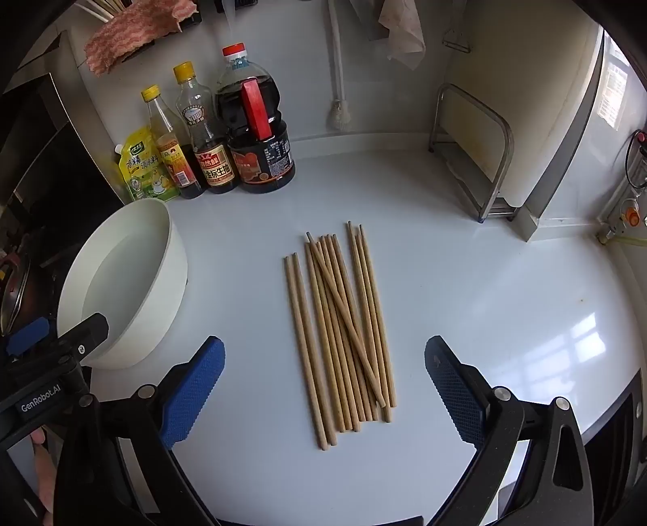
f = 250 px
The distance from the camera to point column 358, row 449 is 201 mm.
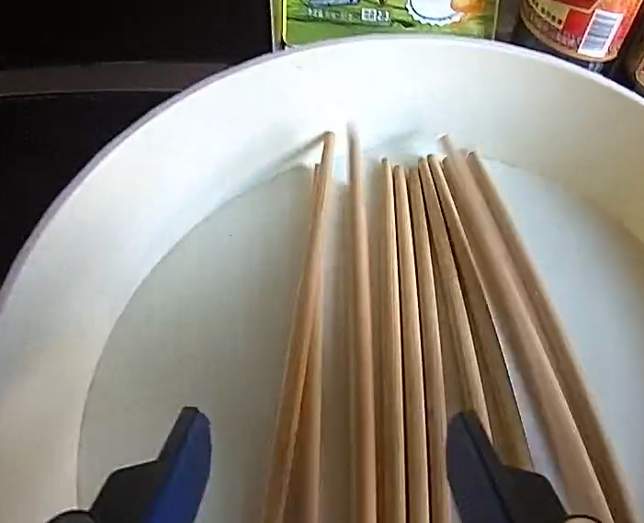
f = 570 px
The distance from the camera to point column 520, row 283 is 213 mm.
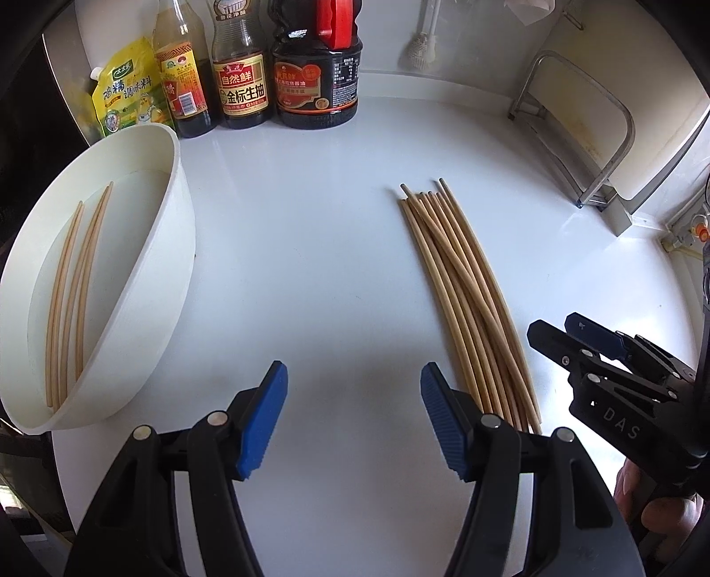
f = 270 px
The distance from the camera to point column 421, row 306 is 192 mm.
